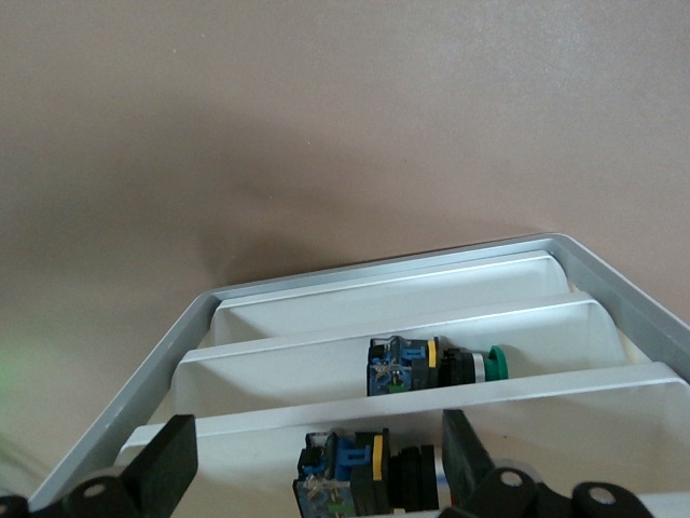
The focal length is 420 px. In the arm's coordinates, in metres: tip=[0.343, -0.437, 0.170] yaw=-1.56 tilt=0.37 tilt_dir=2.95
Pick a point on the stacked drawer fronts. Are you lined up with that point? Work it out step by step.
Stacked drawer fronts: pixel (389, 400)
Where the gripper would land: (351, 247)
Error right in the picture ~ 0.027 m
Error up in the picture ~ -0.010 m
Picture right, in the arm's axes = (cos(yaw), sin(yaw)) = (cos(-1.56), sin(-1.56)) = (0.011, -1.000)
Picture up, in the arm's axes = (-sin(yaw), cos(yaw)) = (1.000, 0.011)
Move = error right * picture right + error up * picture up = 0.027 * (0.011, -1.000) + (-0.010) * (1.000, 0.011) = (-0.010, -0.027) m
Target = tip + move = (0.343, -0.437) + (-0.010, -0.027) = (0.333, -0.464) m
Distance to move = sqrt((-0.010)**2 + (-0.027)**2) = 0.029 m
Lined up (within 0.02 m)? 0.029 >= 0.02, so no
